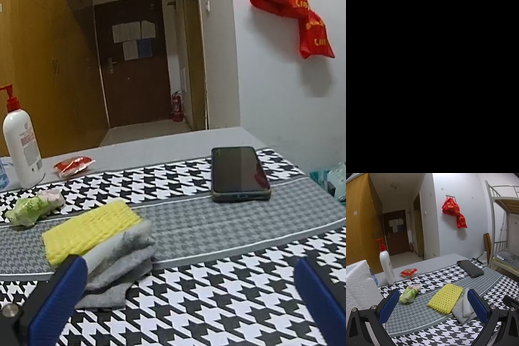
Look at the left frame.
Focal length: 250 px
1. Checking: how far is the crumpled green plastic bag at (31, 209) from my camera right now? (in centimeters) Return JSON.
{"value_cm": 30.0}
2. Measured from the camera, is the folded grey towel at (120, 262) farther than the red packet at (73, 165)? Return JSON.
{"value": false}
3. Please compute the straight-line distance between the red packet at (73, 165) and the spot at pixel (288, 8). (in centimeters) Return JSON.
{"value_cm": 128.3}
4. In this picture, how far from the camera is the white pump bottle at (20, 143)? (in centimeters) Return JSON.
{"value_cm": 39.1}
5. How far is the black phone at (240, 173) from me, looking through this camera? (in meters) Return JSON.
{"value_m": 0.346}
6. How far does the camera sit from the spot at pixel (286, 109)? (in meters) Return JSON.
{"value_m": 1.330}
